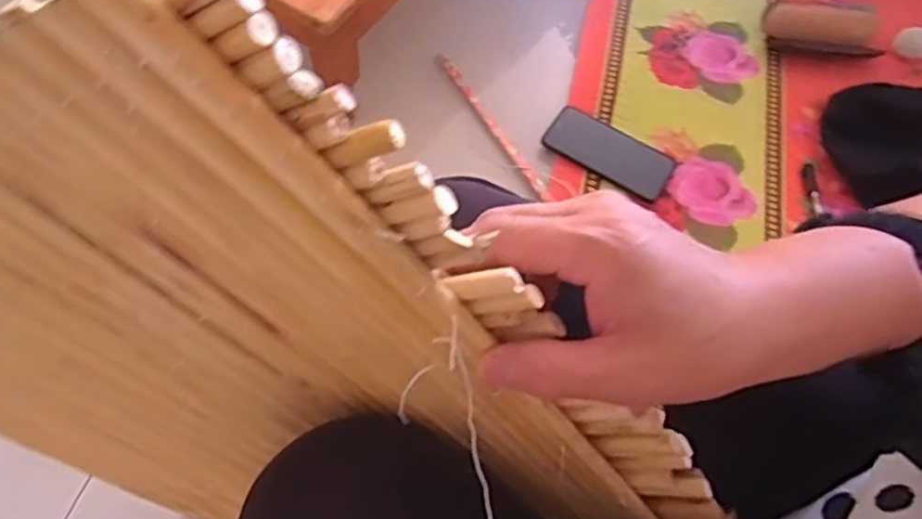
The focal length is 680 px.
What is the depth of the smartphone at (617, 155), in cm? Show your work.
Edges: (552, 122), (667, 187)
Real size across the view ≈ 17.3 cm
Size in pixels = √((667 - 552)² + (187 - 122)²) = 132 px
Depth = focal length · real size / size in pixels = 680 · 17.3 / 132 = 89.1 cm
